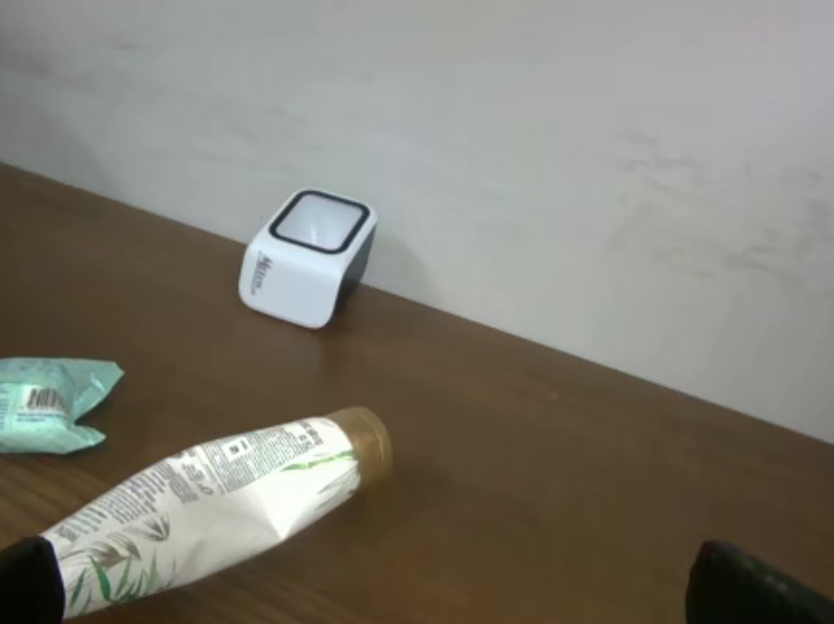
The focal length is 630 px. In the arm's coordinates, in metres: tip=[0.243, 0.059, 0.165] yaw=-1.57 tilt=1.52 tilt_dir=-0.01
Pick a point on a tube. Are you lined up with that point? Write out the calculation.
Tube: at (210, 507)
Spot straight below the gripper: below the picture
Offset right in the picture: about -0.048 m
Offset up in the picture: about 0.155 m
Picture right, in the arm's axes = (cos(yaw), sin(yaw)) = (cos(-1.57), sin(-1.57)) = (0.001, -1.000)
Picture up, in the arm's axes = (-sin(yaw), cos(yaw)) = (1.000, 0.001)
Move = offset right * picture right + offset up * picture up = -0.048 * (0.001, -1.000) + 0.155 * (1.000, 0.001) = (0.155, 0.048) m
Goal = tip + move = (0.243, 0.059) + (0.155, 0.048) = (0.398, 0.107) m
Length of the move = sqrt(0.155^2 + 0.048^2) = 0.162 m
Lined up (within 0.02 m)? 0.162 >= 0.02, so no
